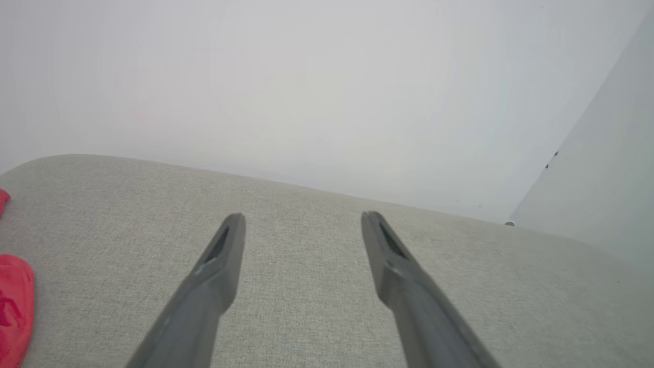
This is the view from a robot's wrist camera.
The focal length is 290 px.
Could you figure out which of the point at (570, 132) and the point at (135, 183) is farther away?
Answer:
the point at (570, 132)
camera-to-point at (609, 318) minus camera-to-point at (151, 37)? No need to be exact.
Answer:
-8 centimetres
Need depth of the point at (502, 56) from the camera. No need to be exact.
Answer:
59 centimetres
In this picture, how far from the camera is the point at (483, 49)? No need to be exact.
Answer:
58 centimetres
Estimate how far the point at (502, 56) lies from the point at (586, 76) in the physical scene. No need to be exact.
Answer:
22 centimetres
